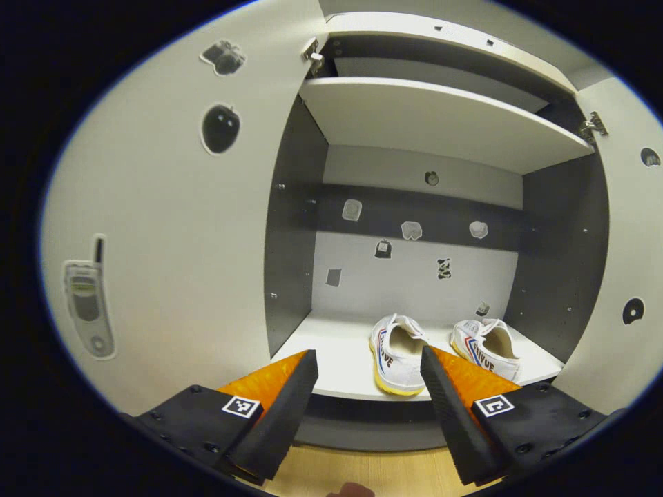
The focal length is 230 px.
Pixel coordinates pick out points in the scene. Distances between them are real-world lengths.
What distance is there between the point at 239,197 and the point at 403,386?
26.6 cm

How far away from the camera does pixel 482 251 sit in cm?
40.5

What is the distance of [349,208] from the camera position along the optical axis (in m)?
0.45

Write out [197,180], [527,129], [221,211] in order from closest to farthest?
1. [197,180]
2. [221,211]
3. [527,129]

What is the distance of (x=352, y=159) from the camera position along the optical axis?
16.96 inches

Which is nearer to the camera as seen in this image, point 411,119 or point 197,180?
point 197,180

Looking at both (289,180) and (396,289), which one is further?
(396,289)

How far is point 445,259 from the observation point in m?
0.43

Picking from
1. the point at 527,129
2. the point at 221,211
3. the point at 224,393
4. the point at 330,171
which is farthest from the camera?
the point at 330,171

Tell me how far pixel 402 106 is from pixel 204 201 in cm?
29.3

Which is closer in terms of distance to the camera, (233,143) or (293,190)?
(233,143)

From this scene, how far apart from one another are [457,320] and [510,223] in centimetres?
29.4

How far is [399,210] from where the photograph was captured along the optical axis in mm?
430

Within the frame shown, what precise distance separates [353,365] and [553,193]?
1.633 feet

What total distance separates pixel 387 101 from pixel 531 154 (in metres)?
0.29

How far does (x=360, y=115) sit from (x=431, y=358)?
371mm

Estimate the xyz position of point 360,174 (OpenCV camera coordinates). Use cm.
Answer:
(5.5, -17.6, 43.4)

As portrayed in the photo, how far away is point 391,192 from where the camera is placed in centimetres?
42.7

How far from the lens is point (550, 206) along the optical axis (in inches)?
10.12

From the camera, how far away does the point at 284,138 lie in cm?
23.8

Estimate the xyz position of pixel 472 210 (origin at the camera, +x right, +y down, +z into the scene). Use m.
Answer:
(0.296, -0.094, 0.396)

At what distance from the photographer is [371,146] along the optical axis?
1.371 ft

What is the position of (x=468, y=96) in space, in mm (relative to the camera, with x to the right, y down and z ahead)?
(160, -224, 174)
